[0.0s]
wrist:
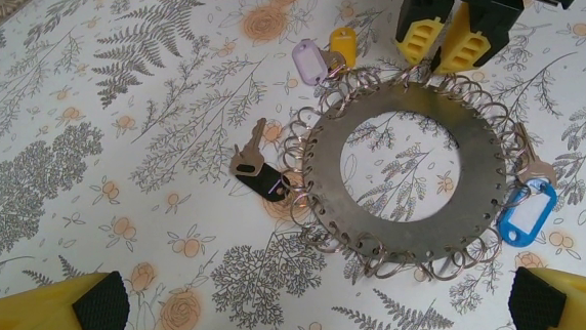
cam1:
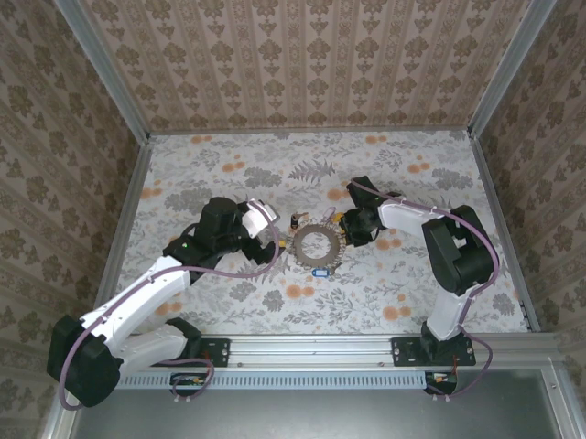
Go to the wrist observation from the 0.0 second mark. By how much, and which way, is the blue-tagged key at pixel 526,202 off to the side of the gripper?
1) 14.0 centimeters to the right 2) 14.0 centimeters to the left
1) 14.0 centimeters to the right
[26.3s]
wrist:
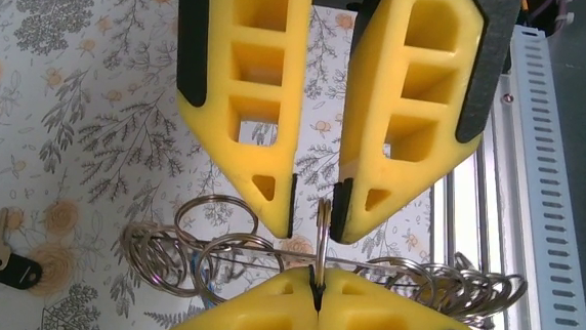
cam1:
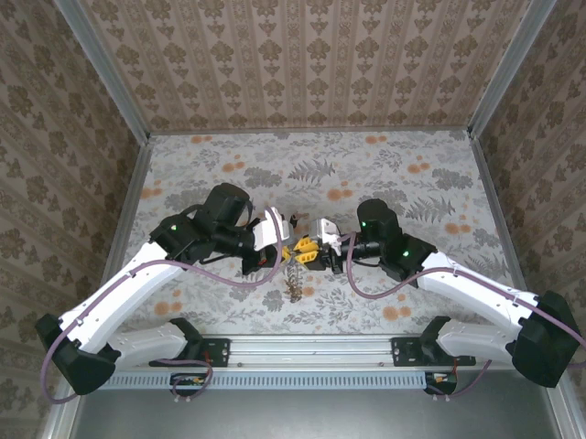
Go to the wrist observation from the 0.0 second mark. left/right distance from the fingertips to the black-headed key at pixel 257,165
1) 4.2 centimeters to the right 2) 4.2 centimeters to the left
2) 4.2 centimeters to the left
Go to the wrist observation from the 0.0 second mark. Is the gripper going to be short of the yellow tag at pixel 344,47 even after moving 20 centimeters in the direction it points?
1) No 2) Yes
2) Yes
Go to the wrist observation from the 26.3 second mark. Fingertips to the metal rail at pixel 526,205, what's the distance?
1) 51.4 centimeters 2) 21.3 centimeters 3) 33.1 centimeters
3) 33.1 centimeters
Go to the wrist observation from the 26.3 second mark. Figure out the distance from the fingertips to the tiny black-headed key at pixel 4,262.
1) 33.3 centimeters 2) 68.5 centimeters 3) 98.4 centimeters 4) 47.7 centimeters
1) 33.3 centimeters
